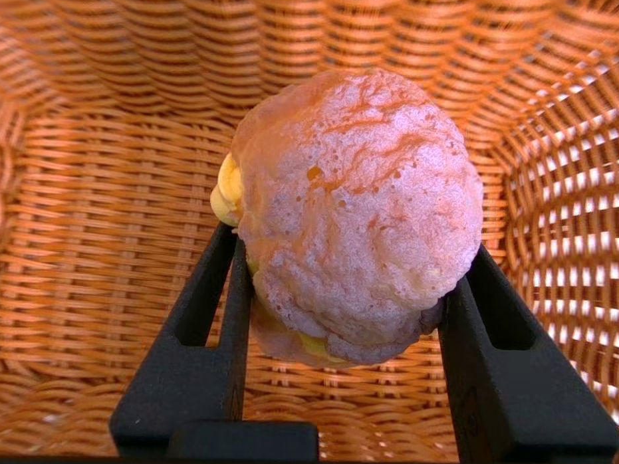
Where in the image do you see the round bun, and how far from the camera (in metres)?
(362,217), 0.083 m
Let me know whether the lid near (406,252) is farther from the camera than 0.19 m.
I can't find the lid in this picture.
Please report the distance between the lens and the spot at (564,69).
0.167 m.
